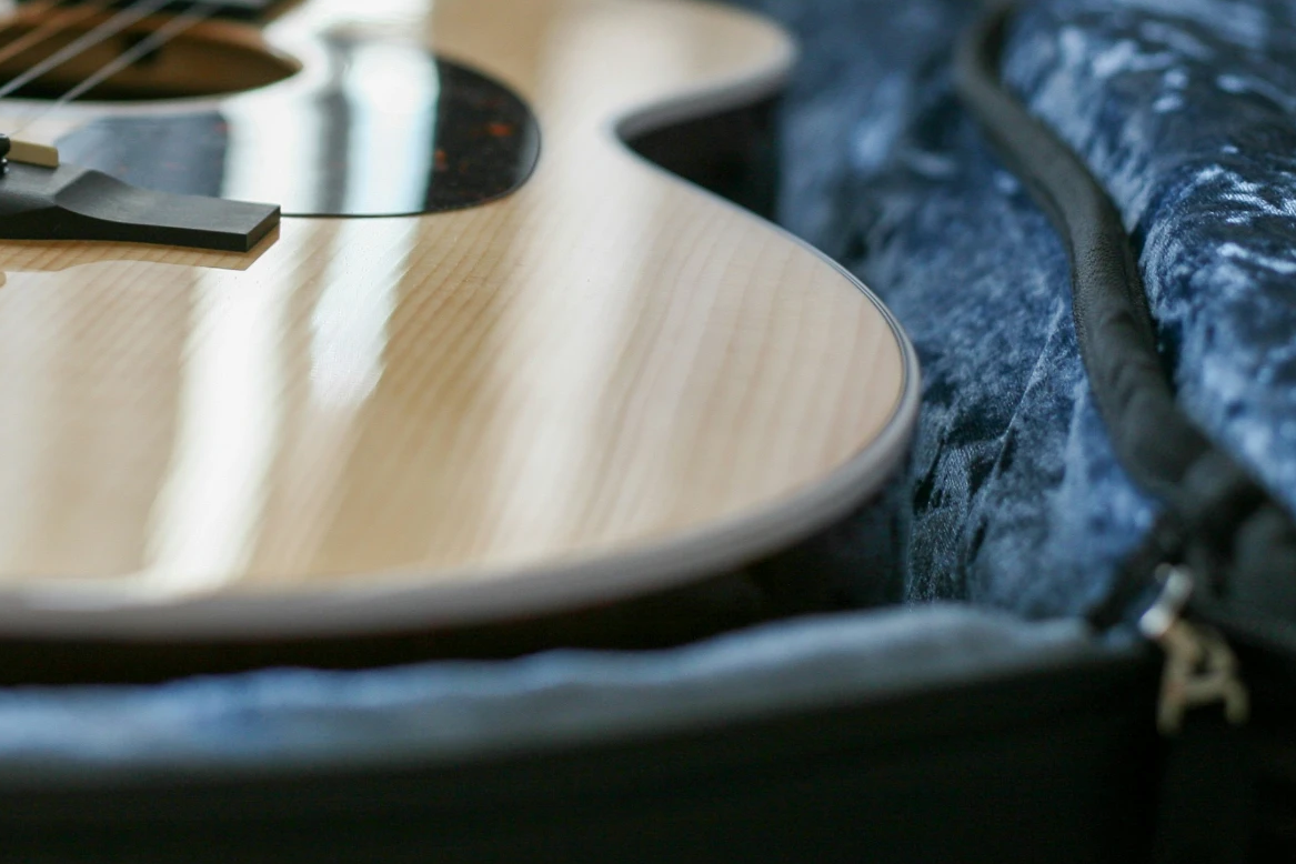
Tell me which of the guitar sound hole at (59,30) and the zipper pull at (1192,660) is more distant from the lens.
The guitar sound hole is deeper.
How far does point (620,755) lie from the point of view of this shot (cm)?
Approximately 36.3 centimeters.
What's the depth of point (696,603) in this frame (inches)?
Around 15.2 inches.
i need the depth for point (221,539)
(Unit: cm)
Somewhere near 37.3 centimeters.
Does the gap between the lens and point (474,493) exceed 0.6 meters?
no
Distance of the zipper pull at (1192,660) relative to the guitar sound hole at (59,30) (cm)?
Just about 32.4 centimeters.
